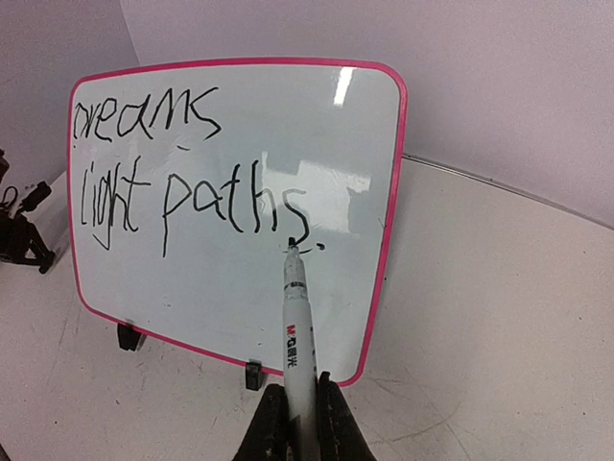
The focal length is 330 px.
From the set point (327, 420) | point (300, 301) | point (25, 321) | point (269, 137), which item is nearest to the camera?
point (327, 420)

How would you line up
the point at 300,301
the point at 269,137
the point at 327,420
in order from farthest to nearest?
the point at 269,137, the point at 300,301, the point at 327,420

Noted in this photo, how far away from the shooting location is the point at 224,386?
0.315m

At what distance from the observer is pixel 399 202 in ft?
1.508

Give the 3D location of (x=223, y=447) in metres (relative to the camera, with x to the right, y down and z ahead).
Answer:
(-0.076, 0.213, 0.272)

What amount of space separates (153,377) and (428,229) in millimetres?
390

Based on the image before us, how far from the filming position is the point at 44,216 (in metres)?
0.529

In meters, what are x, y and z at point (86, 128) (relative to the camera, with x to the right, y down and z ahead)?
(-0.227, -0.109, 0.289)

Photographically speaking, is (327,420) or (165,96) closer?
(327,420)

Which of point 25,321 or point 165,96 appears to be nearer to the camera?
point 165,96

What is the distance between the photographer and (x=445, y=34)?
376 millimetres

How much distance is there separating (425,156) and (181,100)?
42.9 cm

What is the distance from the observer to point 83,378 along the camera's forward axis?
1.050 feet

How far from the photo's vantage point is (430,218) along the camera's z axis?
435 mm

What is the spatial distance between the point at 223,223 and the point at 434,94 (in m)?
0.386

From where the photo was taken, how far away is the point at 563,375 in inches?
10.62

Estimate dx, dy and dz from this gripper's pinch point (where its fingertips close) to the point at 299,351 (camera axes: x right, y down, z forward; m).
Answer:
(-0.002, -0.014, 0.003)

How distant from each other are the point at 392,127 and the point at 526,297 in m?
0.291

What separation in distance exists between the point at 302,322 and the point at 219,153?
19.3cm

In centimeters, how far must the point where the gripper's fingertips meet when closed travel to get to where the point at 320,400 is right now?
1.3

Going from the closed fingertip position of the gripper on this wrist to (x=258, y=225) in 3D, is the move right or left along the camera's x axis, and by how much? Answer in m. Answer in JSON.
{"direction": "left", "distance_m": 0.036}

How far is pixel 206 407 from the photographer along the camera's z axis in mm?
300

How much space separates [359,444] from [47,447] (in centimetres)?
43.4

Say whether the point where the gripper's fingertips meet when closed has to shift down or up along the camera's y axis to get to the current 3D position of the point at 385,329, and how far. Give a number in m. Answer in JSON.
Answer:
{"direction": "down", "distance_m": 0.056}

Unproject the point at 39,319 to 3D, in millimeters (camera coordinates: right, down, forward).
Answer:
(-392, 133, 378)

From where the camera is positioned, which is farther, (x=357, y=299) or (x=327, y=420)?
(x=357, y=299)

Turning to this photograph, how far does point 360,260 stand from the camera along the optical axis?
0.832 ft
